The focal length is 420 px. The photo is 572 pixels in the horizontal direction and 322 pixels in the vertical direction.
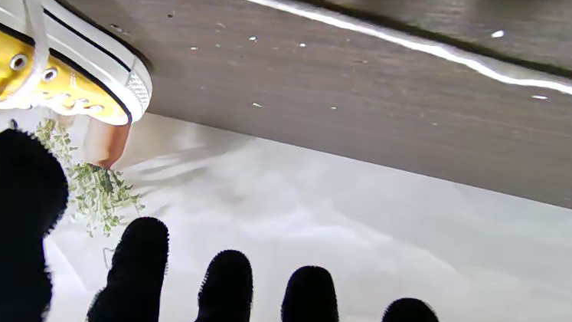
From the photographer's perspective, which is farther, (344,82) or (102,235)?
(102,235)

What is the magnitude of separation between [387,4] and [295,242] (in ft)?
1.32

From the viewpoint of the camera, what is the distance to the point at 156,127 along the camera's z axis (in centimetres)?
58.6

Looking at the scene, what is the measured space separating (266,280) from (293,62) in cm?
36.0

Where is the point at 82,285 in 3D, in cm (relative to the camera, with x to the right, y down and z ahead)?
(-31.4, 19.4, 59.7)

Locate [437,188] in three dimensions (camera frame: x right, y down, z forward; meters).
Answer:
(0.154, 0.030, 0.485)

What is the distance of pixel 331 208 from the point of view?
1.672ft

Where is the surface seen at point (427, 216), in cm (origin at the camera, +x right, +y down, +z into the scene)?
(14.5, 6.0, 48.6)

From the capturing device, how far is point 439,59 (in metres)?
0.18

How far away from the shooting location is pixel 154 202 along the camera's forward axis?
0.58 m

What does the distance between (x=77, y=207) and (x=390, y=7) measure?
0.60 metres

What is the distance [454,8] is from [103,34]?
19.0 cm

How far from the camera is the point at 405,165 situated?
46.9cm

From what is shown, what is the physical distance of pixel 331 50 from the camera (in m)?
0.20

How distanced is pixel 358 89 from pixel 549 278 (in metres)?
0.33

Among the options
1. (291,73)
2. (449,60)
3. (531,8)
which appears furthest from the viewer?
(291,73)

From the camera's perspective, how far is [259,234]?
531 mm

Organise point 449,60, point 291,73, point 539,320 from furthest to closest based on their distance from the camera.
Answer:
point 539,320, point 291,73, point 449,60

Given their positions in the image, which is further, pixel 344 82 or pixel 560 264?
pixel 560 264

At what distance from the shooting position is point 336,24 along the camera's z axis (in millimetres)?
168

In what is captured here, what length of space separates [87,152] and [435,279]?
0.50 m

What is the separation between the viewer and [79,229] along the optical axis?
60.9 centimetres

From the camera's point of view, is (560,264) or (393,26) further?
(560,264)
